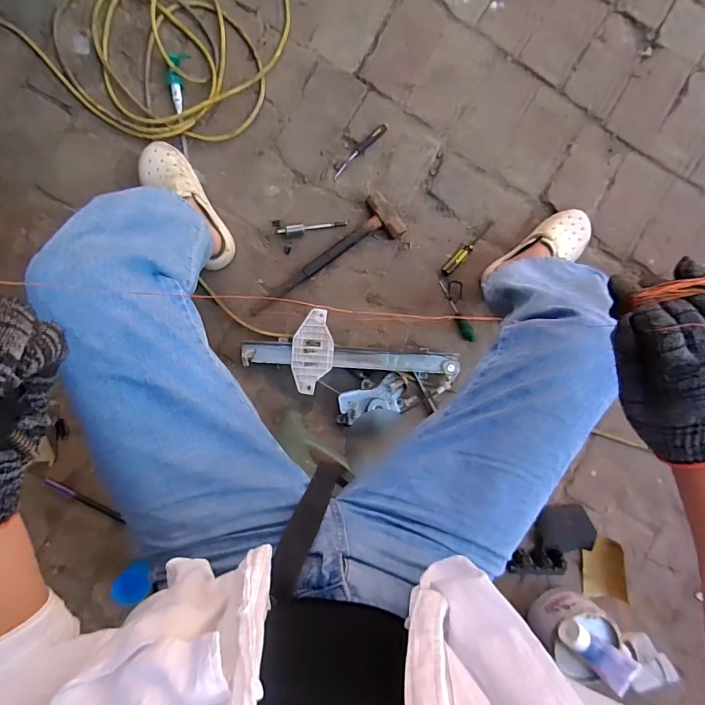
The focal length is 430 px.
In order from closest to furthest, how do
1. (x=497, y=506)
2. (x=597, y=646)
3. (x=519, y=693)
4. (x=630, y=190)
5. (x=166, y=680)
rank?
1. (x=166, y=680)
2. (x=519, y=693)
3. (x=497, y=506)
4. (x=597, y=646)
5. (x=630, y=190)

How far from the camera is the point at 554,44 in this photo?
3.340 feet

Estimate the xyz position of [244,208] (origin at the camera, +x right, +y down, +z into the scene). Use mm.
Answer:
(-230, -302, 919)

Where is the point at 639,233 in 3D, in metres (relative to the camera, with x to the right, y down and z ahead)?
(0.653, -0.269, 1.024)

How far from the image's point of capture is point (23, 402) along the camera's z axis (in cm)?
20.7

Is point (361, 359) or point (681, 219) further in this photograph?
point (681, 219)

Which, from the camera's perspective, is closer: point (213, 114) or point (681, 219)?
point (213, 114)

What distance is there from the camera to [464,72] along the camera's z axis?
3.225 feet

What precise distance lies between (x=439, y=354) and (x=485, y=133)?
49.7 centimetres

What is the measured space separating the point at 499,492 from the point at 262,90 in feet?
2.952

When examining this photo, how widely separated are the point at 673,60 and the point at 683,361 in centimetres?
111.8

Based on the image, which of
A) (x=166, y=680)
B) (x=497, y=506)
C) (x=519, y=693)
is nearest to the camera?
(x=166, y=680)

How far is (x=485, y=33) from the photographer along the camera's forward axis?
3.275ft

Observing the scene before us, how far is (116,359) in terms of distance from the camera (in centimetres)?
43.2

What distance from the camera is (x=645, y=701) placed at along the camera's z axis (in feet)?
3.150

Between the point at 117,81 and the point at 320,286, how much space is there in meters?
0.584

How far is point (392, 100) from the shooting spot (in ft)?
3.139

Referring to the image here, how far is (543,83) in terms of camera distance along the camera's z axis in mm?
1011

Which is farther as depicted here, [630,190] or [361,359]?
[630,190]

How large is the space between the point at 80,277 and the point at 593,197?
1032 mm

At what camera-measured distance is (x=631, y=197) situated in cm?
101.4

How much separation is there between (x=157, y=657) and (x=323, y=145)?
93.9 cm

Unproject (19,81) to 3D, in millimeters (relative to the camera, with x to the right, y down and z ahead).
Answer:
(-673, -545, 870)
